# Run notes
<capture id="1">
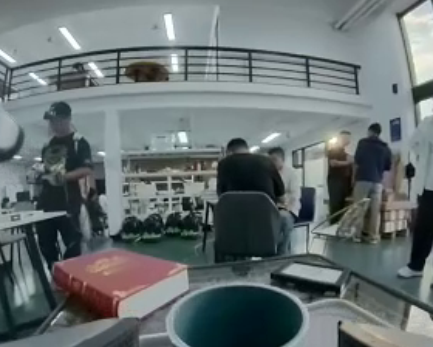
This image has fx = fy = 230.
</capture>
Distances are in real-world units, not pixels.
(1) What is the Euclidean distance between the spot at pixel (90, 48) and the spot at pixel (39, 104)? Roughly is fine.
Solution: The distance is about 3.4 metres.
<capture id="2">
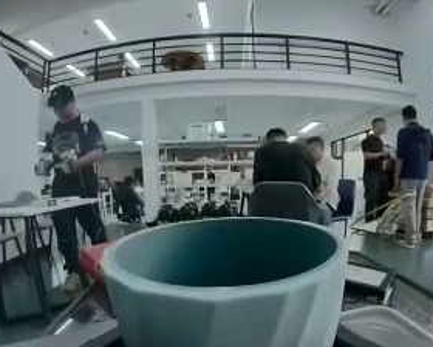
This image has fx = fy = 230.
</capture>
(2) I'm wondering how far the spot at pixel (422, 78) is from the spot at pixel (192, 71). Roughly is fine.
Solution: About 4.3 metres apart.
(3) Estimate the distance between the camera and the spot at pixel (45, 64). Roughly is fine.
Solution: Around 4.4 metres.
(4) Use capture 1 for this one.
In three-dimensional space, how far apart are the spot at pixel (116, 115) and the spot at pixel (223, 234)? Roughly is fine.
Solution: 3.4 metres
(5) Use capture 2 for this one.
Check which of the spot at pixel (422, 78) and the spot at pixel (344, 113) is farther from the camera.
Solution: The farther one is the spot at pixel (344, 113).
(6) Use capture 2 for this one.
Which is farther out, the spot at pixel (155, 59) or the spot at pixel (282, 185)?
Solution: The farther one is the spot at pixel (155, 59).
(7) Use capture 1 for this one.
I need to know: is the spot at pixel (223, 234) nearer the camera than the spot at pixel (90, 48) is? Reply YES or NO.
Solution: YES
